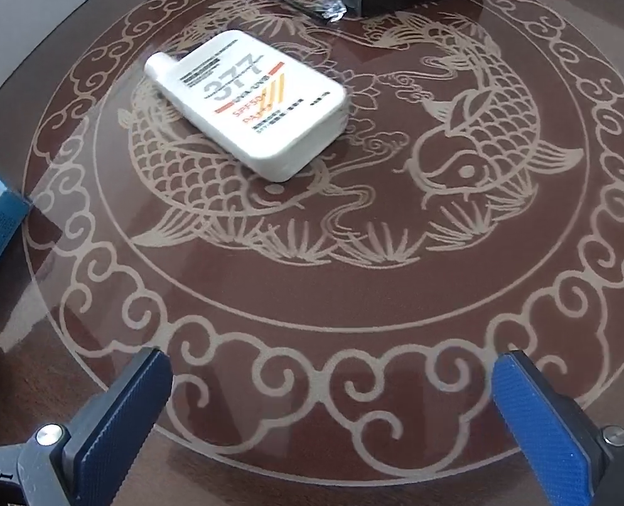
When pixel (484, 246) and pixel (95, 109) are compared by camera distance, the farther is pixel (95, 109).
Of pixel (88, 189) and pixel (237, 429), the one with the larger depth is pixel (88, 189).
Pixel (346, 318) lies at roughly thirteen centimetres from the camera.
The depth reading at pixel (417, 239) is fourteen centimetres.
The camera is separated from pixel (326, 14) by eighteen centimetres.
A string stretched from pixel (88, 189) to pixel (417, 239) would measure fifteen centimetres.
